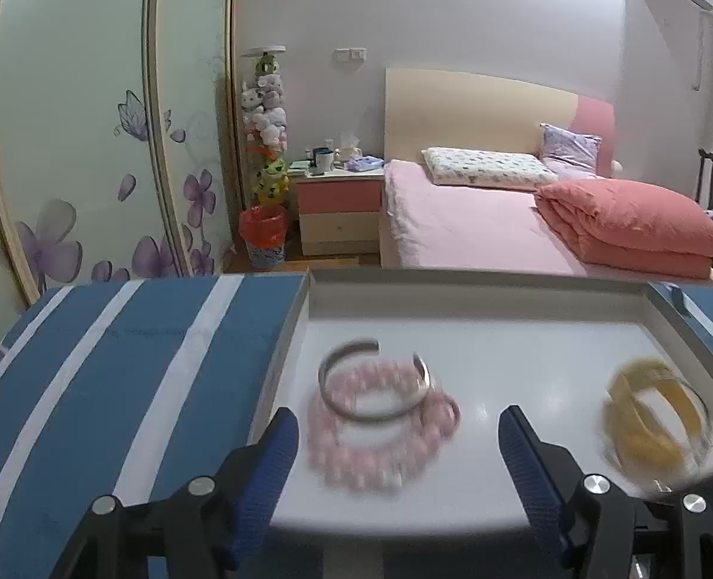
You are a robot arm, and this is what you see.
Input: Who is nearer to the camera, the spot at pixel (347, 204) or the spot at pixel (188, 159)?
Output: The spot at pixel (188, 159), I think.
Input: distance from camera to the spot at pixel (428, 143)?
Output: 193 centimetres from the camera.
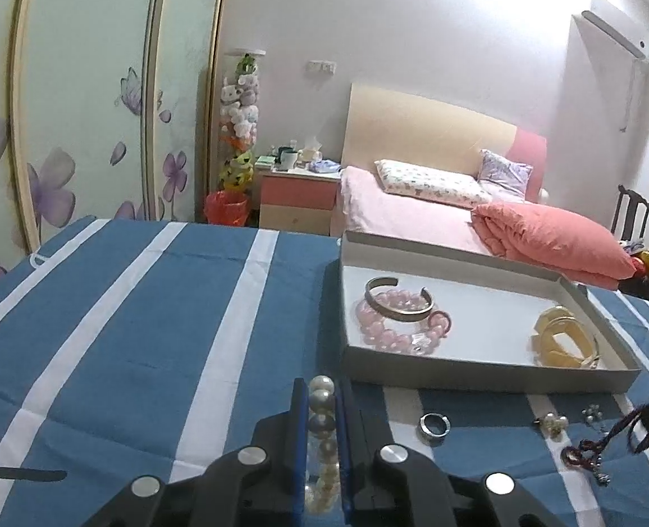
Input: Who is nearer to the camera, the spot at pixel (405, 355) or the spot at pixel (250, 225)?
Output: The spot at pixel (405, 355), I think.
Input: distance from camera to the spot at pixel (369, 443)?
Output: 8 centimetres from the camera.
